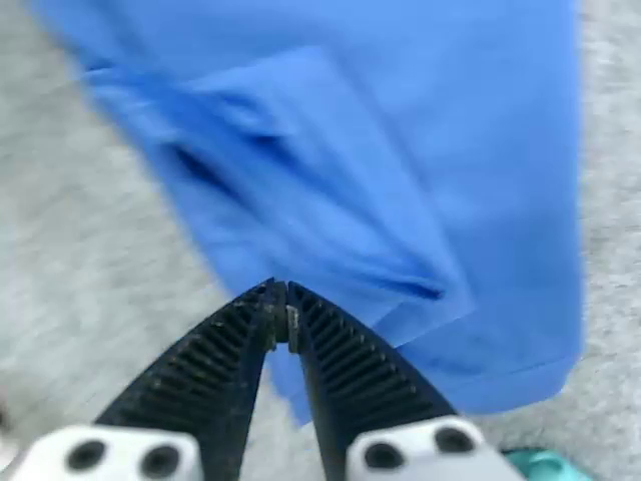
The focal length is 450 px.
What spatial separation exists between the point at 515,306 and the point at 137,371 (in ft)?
0.547

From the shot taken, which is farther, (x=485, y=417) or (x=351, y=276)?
(x=485, y=417)

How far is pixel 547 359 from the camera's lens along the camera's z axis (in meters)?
0.181

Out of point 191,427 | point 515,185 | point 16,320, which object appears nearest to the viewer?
point 191,427

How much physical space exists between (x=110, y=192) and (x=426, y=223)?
0.115m

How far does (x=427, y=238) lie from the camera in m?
0.160

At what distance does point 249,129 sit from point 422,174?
0.060 m

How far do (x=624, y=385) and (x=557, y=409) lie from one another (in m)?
0.030

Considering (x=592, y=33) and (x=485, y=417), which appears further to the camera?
(x=485, y=417)

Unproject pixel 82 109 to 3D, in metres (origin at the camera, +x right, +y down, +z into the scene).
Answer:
(-0.078, -0.042, 0.154)

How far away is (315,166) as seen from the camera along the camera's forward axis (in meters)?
0.154

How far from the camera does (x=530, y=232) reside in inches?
6.45

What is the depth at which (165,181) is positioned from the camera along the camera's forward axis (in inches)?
6.44

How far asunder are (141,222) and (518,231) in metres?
0.139

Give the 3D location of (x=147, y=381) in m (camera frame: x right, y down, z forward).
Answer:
(-0.033, 0.029, 0.091)

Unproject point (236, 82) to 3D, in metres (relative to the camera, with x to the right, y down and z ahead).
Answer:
(-0.025, -0.049, 0.146)

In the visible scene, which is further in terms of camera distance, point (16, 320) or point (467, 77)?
point (16, 320)

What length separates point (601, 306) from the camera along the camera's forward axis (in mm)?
181

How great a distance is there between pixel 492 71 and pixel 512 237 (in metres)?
0.060

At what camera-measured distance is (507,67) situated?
0.452ft

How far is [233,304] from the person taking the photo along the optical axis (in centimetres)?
12.0

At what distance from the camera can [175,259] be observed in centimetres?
18.1

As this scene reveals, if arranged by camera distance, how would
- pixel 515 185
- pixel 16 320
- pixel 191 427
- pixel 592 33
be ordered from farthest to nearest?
pixel 16 320
pixel 515 185
pixel 592 33
pixel 191 427
